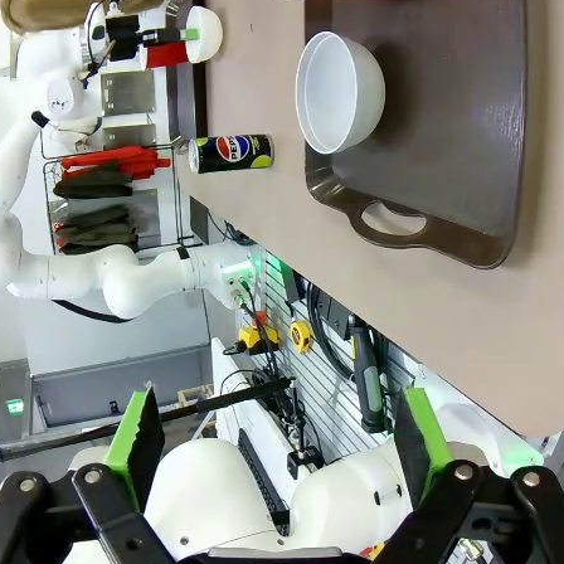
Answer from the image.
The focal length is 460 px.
(1) Need to know how long the can at (224,152) is before moving on.
Solution: 12.1cm.
(2) Which one is more in the foreground, the can at (224,152) or the bowl at (339,77)?
Solution: The bowl.
(3) Estimate the can at (224,152)'s real width, not how big it looks in the image.
Solution: 4.9cm.
(4) How far is the tray at (439,159) from where the picture was taken?
Solution: 34.5cm.
